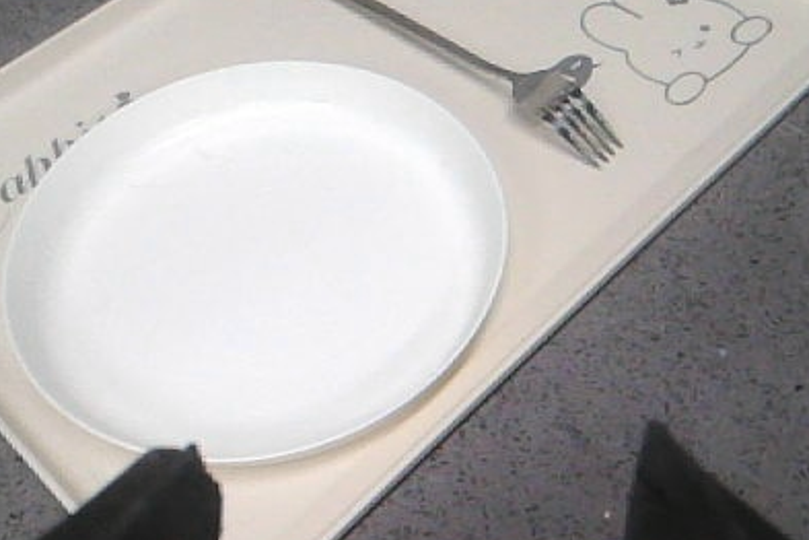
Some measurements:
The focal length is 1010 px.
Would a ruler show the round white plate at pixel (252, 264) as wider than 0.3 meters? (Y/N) N.
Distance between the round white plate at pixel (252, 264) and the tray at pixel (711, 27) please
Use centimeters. 22.7
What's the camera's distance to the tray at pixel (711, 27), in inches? 17.5
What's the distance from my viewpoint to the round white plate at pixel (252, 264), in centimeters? 38.2
